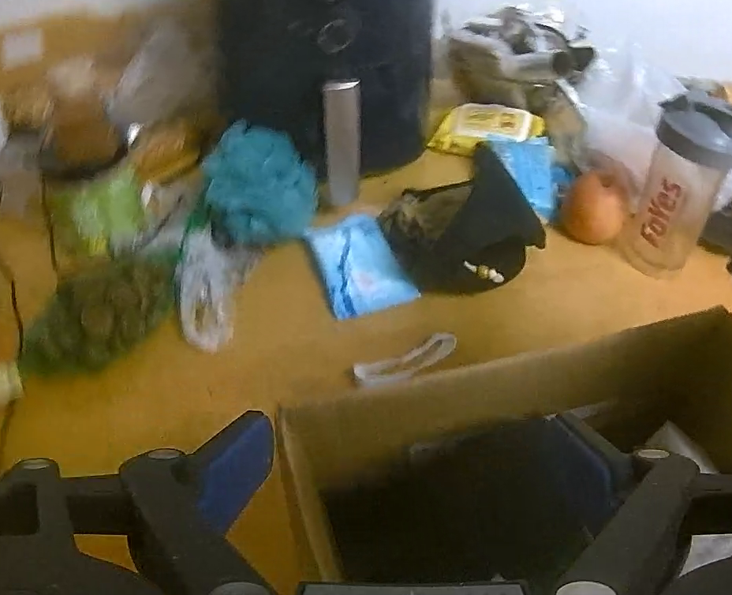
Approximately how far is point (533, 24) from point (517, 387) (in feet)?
1.737

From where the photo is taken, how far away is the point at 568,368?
0.276 meters

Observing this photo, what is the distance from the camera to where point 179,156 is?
0.670 m

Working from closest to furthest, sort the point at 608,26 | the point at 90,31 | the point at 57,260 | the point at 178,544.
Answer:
the point at 178,544
the point at 57,260
the point at 90,31
the point at 608,26

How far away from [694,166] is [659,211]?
6.4cm

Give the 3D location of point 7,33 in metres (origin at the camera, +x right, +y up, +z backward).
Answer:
(-0.569, 0.403, -0.723)

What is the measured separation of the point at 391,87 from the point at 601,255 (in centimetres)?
27.6

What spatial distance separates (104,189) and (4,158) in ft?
0.795

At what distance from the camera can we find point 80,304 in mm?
446

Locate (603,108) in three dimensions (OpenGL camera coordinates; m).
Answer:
(0.280, 0.226, -0.634)

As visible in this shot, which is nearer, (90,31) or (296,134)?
(296,134)

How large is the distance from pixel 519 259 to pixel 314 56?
27.0 cm

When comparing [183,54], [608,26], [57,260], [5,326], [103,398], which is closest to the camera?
[103,398]

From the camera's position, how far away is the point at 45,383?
17.34 inches

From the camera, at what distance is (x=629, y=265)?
55.9 cm

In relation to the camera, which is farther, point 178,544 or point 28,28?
point 28,28

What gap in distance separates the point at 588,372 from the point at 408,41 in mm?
401

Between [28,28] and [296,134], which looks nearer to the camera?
[296,134]

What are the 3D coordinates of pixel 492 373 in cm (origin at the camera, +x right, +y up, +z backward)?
(5.8, -3.5, -26.3)

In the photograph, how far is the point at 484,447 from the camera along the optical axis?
11.65 inches

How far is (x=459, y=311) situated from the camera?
0.510m

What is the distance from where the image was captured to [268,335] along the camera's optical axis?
487 millimetres

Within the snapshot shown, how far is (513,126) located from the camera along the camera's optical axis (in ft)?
2.197
